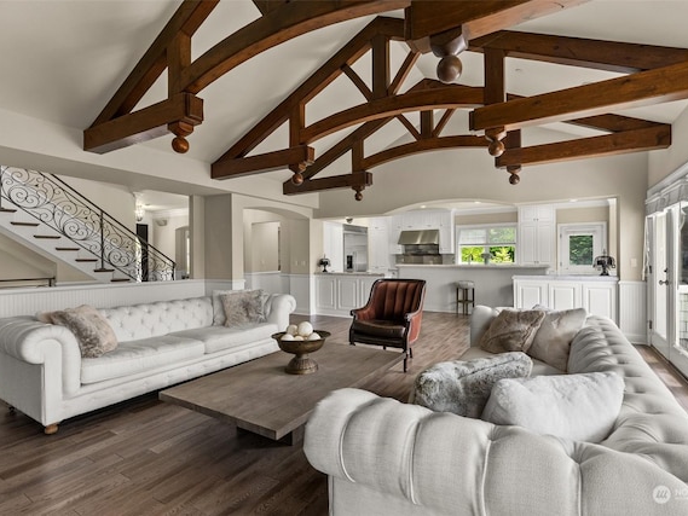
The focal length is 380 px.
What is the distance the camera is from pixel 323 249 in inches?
332

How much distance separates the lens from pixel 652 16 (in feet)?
8.23

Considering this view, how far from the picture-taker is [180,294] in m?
5.94

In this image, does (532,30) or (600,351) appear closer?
(600,351)

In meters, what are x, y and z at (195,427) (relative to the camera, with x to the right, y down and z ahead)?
(-1.09, 1.24, 2.81)

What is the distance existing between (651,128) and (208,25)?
4745 millimetres

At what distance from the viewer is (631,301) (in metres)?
5.21

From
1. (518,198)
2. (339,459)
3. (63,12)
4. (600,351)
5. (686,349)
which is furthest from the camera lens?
(518,198)

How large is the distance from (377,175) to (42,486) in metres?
6.38

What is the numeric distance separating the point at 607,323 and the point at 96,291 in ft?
18.2

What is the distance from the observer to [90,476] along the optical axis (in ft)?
7.28

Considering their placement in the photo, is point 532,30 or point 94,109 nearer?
point 532,30

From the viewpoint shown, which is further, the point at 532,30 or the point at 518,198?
the point at 518,198

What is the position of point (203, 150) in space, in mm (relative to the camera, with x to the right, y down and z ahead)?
(-1922, -1478, 5261)

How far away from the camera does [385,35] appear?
4.16 metres

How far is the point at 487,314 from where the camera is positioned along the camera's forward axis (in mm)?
3416

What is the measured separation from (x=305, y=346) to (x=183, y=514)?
3.64ft

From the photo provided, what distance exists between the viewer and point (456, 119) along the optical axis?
6.67 metres

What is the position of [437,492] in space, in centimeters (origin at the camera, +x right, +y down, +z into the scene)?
(24, 62, 99)

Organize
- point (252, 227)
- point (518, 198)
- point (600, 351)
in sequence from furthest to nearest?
point (252, 227)
point (518, 198)
point (600, 351)

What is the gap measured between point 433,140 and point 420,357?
2.90 meters

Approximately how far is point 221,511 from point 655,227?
5.67 meters

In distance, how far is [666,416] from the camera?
113 centimetres
